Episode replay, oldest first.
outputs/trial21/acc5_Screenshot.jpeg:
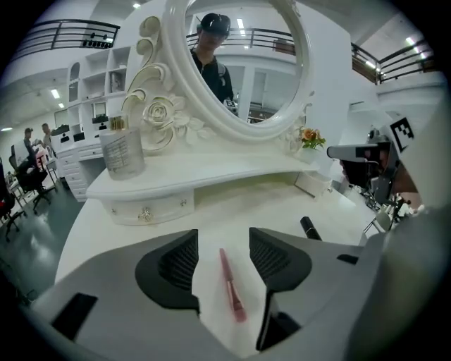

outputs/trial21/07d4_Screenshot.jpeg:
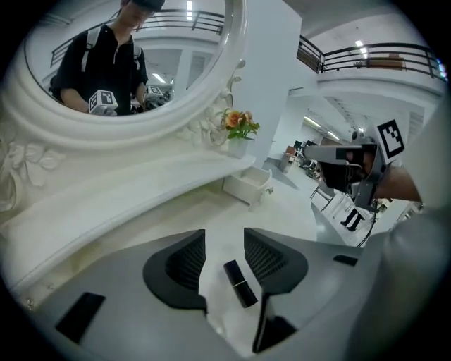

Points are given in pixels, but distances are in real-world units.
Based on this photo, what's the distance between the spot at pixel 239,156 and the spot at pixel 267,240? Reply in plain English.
The distance is about 29 cm.
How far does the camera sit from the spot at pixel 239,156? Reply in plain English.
Roughly 33 cm.
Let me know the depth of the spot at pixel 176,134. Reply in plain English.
Looks like 22 cm.
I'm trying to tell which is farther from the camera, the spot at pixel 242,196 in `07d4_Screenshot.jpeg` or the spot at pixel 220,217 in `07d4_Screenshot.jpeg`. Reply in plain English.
The spot at pixel 242,196 in `07d4_Screenshot.jpeg` is the farther one.
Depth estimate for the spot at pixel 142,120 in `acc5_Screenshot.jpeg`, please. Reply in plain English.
16 cm from the camera.
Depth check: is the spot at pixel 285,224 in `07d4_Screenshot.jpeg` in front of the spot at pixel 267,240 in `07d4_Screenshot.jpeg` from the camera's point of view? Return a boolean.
false
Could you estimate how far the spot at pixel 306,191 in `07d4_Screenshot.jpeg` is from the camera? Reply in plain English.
262 cm or so.
